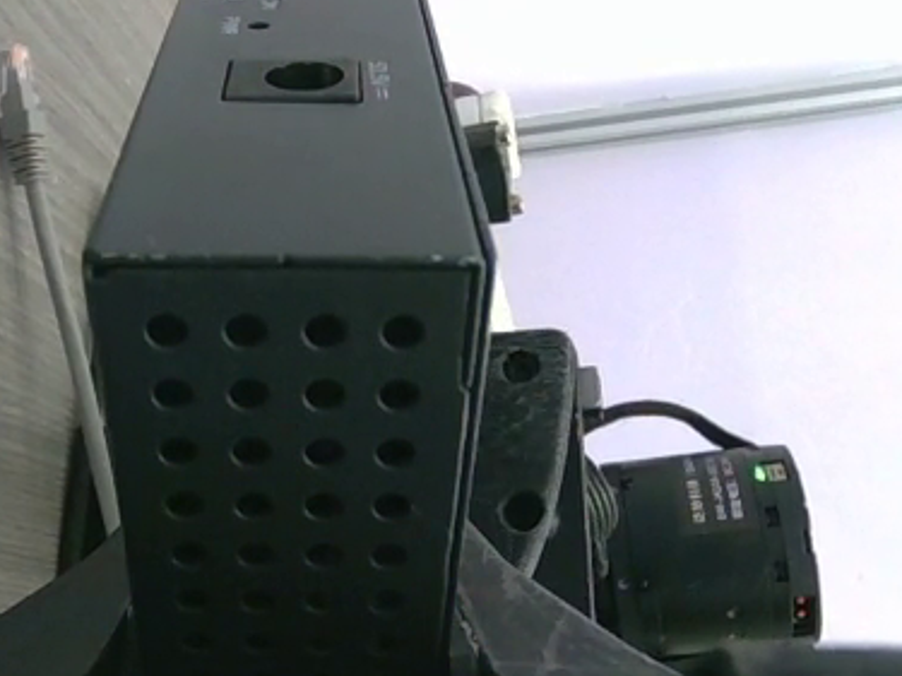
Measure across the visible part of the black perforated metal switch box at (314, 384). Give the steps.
Actual size ≈ 2.5 cm
Edges: (102, 384), (479, 384)
Size in the image = 479 - 102 = 377 px
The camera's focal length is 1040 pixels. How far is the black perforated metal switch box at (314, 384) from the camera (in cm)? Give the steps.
Depth = focal length * actual size / size in the image = 1040 * 2.5 / 377 = 6.9 cm
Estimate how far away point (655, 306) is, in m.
0.961
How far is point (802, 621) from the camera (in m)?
0.272
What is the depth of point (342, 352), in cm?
6.8
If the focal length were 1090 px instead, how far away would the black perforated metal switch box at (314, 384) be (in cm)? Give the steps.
Depth = focal length * actual size / size in the image = 1090 * 2.5 / 377 = 7.2 cm
